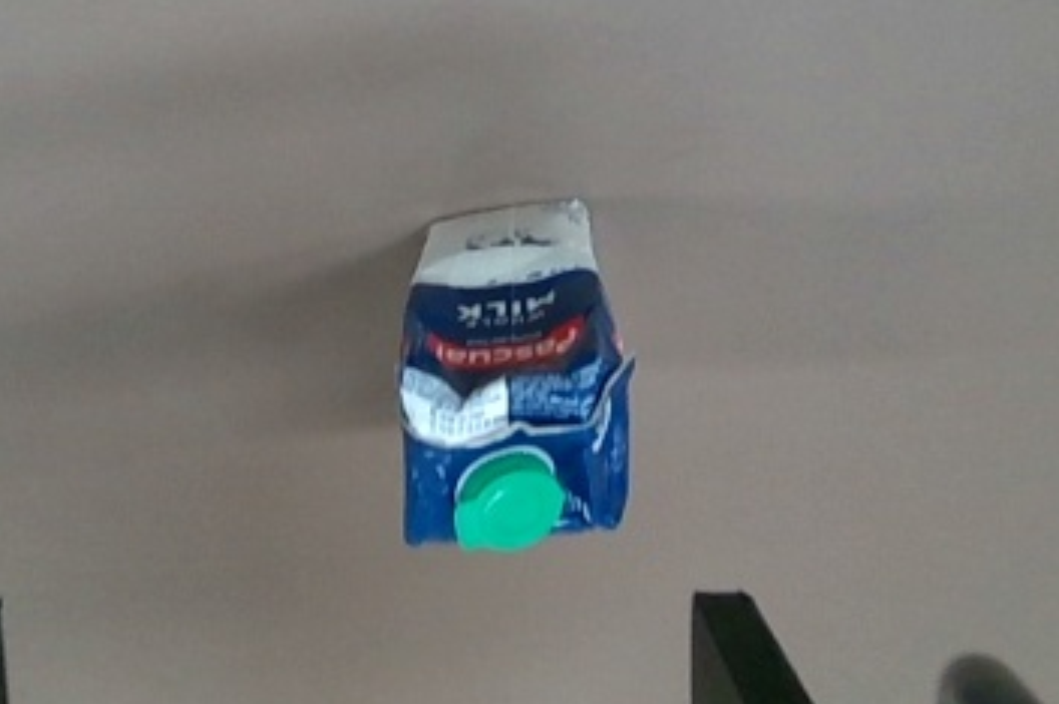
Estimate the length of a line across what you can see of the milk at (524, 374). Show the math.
Actual size ≈ 7.7 cm
Edges: (398, 374), (633, 374)
Apparent size = 633 - 398 = 235 px
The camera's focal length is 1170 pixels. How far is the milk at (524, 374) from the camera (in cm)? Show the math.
Depth = focal length * actual size / apparent size = 1170 * 7.7 / 235 = 38.3 cm
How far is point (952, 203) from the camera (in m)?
0.529
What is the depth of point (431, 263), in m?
0.467
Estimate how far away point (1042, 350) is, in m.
0.543
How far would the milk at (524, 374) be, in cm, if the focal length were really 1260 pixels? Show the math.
Depth = focal length * actual size / apparent size = 1260 * 7.7 / 235 = 41.3 cm
